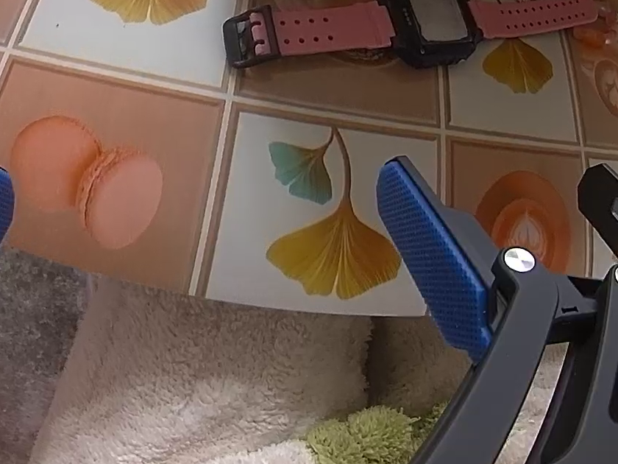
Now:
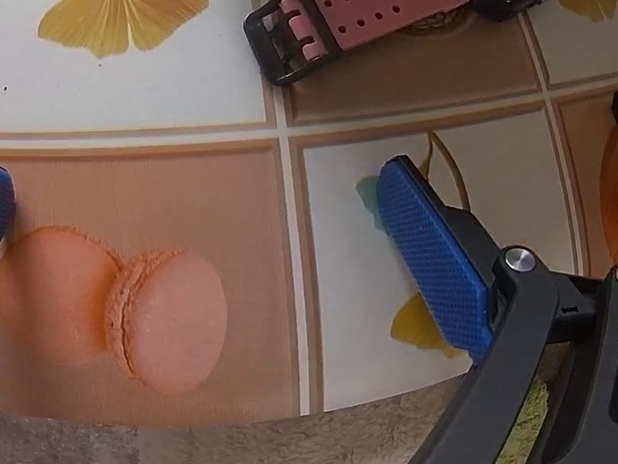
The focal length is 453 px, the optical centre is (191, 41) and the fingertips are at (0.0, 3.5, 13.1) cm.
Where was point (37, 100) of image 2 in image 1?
[77, 37]
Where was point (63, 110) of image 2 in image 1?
[92, 48]
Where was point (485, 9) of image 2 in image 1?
[404, 55]
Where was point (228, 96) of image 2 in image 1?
[201, 66]
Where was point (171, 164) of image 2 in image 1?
[152, 97]
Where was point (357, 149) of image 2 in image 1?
[277, 122]
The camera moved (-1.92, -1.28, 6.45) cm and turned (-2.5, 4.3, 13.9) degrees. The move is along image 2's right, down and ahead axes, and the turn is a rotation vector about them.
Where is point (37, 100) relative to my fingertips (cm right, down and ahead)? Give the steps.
In image 1: (77, 37)
Lens distortion: small
With the camera's turn undone = (77, 37) rotated by (2.5, -4.3, -13.9) degrees = (40, 49)
Parallax in y = 49 - 100 = -51 px
Pixels from centre = 49 - 41 = 8 px
Depth = (focal length × move down - pixels from centre × move ahead) / parallax = (453 × (-1.28) - 8 × 6.45) / (-51) = (-579.84 - 51.6) / (-51) = -631.44 / (-51) = 12.4 cm
Right of the camera ≈ -4.4 cm
Down from the camera ≈ 1.7 cm
From the fingertips = (right, down, depth) - fingertips = (-4.4, 1.7, 12.4) - (0.0, 3.5, 13.1) = (-4.4, -1.8, -0.7) cm
Would closing now pinch that exact spot? no
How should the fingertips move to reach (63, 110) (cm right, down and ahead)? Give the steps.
In image 1: (92, 48)
Lens distortion: small
With the camera's turn undone = (92, 48) rotated by (2.5, -4.3, -13.9) degrees = (58, 57)
Parallax in y = 57 - 110 = -53 px
Pixels from centre = 57 - 41 = 16 px
Depth = (focal length × move down - pixels from centre × move ahead) / parallax = (453 × (-1.28) - 16 × 6.45) / (-53) = (-579.84 - 103.2) / (-53) = -683.04 / (-53) = 12.9 cm
Right of the camera ≈ -3.8 cm
Down from the camera ≈ 2.0 cm
From the fingertips = (right, down, depth) - fingertips = (-3.8, 2.0, 12.9) - (0.0, 3.5, 13.1) = (-3.8, -1.5, -0.2) cm
Would closing now pinch that exact spot? maybe
